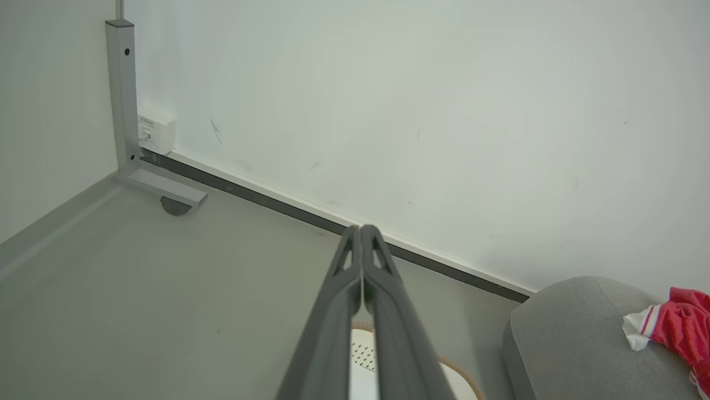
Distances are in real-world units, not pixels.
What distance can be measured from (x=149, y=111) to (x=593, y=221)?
3.904 ft

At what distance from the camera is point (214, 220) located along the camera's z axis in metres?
0.684

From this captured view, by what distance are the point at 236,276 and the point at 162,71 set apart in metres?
0.503

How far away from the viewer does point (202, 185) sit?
0.744 meters

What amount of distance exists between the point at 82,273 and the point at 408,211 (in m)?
0.724

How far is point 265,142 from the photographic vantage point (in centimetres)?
68.0

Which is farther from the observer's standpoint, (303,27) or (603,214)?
(603,214)

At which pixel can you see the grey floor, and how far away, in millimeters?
(167, 289), 514 millimeters

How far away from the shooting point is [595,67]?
0.518 meters

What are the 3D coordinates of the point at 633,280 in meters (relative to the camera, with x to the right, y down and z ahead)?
(0.888, 0.215, 0.821)

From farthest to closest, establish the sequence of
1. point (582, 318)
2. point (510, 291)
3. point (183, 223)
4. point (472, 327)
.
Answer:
point (510, 291) → point (472, 327) → point (183, 223) → point (582, 318)

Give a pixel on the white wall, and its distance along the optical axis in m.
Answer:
[444,111], 0.600 m

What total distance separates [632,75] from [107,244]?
3.699 ft

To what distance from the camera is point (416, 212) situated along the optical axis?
759 millimetres

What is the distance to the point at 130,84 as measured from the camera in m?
0.488

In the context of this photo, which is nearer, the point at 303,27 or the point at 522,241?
the point at 303,27

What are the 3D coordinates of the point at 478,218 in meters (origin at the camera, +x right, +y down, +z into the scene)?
(0.341, 0.016, 0.750)

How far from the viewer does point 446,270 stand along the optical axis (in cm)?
86.4

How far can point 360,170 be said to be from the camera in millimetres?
700
